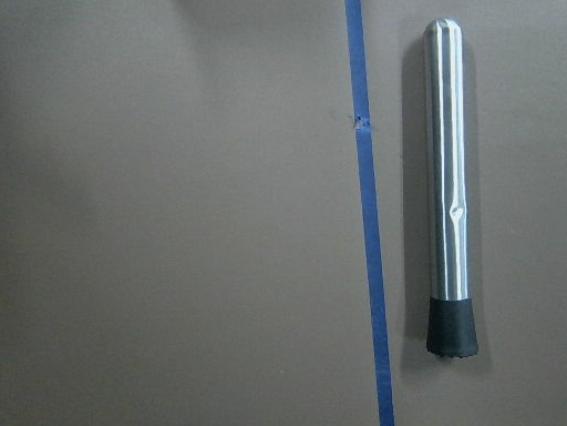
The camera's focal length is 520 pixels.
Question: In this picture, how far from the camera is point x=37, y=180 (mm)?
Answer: 334 mm

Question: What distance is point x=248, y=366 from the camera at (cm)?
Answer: 34.4 cm

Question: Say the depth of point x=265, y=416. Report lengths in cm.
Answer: 34.7 cm

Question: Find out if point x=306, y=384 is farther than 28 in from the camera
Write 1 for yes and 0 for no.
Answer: 0

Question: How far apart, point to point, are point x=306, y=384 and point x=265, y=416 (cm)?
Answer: 3.5 cm

